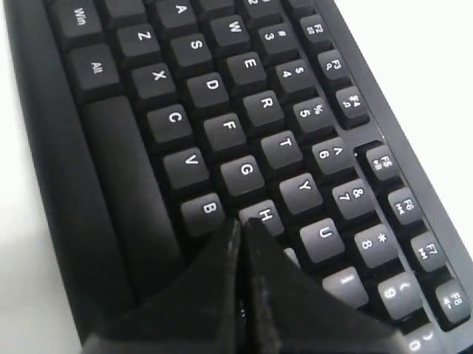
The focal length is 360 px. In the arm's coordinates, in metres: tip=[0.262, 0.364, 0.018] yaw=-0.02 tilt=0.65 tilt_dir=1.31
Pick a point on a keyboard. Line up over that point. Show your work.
Keyboard: at (214, 125)
Where the gripper would land: (234, 264)
Offset right in the picture ≈ -0.008 m
Offset up in the picture ≈ 0.052 m
Picture right, in the arm's axes = (cos(yaw), sin(yaw)) = (cos(-0.02), sin(-0.02)) = (1.000, -0.020)
Picture up, in the arm's axes = (-sin(yaw), cos(yaw)) = (0.020, 1.000)
Move = offset right · picture right + offset up · picture up = -0.008 · (1.000, -0.020) + 0.052 · (0.020, 1.000) = (-0.007, 0.052) m
Target = tip + move = (0.262, 0.364) + (-0.007, 0.052) = (0.255, 0.416) m
Distance to move = √((-0.007)² + 0.052²) = 0.052 m
Already lined up (within 0.02 m)? 0.052 ≥ 0.02, so no
